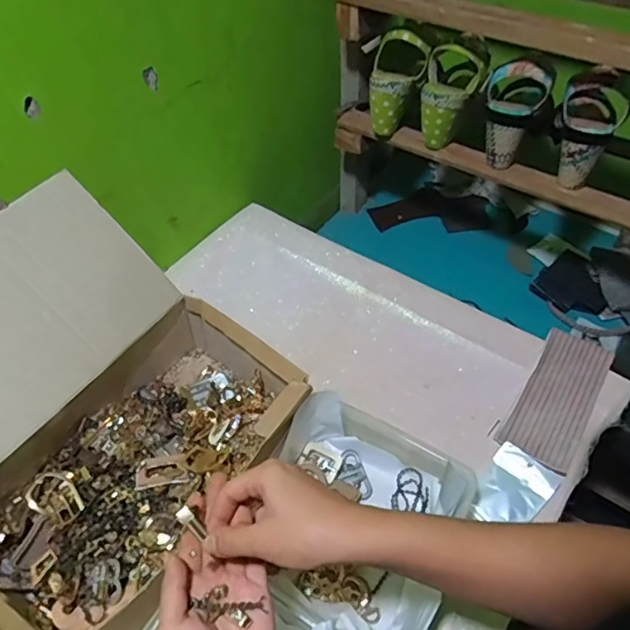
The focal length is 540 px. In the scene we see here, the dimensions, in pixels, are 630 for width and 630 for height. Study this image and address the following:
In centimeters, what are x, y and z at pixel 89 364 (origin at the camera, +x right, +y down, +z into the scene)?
(-24.2, 5.3, 58.1)

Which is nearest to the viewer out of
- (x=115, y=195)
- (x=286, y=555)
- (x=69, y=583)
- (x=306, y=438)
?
(x=286, y=555)

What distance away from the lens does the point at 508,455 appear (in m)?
0.61

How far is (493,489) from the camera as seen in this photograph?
59.1 centimetres

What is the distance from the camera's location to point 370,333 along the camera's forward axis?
0.74 m

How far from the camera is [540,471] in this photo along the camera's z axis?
60.3 cm

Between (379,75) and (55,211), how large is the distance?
18.76 inches

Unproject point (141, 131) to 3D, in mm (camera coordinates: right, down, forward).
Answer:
(-215, -228, 672)

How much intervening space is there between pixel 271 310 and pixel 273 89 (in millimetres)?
361

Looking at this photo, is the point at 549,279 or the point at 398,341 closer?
the point at 398,341

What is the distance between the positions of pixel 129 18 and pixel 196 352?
396mm

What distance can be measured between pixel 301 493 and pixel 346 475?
0.842ft

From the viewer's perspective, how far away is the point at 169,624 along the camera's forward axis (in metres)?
0.34

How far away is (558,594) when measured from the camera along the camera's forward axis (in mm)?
326

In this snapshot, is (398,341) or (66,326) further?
(398,341)

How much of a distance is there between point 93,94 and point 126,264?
19.6 cm

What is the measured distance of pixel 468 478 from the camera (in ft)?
1.80

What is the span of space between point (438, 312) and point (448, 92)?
30.6 cm

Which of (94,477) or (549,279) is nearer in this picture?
(94,477)

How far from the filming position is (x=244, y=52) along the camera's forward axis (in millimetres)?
776

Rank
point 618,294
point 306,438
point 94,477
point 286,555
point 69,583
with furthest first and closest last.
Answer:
point 618,294
point 306,438
point 94,477
point 69,583
point 286,555

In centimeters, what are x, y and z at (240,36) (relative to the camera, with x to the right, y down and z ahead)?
(-10.4, -38.8, 75.4)

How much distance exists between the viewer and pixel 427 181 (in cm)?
116.9
